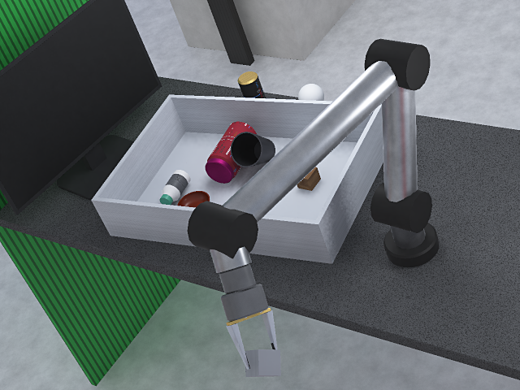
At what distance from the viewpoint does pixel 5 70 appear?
2393 millimetres

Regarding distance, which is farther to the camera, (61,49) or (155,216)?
(61,49)

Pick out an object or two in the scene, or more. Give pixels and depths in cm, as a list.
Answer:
- cup [251,149]: 250.5 cm
- monitor [71,103]: 256.3 cm

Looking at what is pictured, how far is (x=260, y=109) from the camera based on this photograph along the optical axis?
8.271 feet

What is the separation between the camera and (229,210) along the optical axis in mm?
1792

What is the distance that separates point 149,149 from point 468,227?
0.85 metres

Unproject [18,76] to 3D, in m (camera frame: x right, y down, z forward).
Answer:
(-0.577, -0.282, 2.424)

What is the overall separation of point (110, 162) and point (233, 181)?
1.284ft

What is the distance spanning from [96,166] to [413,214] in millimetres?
1006

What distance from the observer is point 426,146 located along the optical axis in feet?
7.80

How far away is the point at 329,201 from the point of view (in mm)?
2149

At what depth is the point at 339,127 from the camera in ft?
6.09

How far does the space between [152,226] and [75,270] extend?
26.38 inches

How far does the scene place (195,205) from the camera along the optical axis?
8.060 feet

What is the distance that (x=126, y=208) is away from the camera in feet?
7.75

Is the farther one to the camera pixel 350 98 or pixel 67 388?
pixel 67 388

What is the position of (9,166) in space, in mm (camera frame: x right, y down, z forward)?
(-610, -70, 2471)

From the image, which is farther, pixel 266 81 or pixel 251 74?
pixel 266 81
